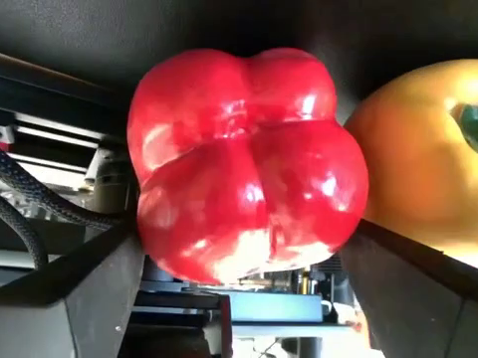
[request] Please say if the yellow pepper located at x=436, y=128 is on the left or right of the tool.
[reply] right
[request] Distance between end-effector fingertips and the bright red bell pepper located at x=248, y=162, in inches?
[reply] 1.5
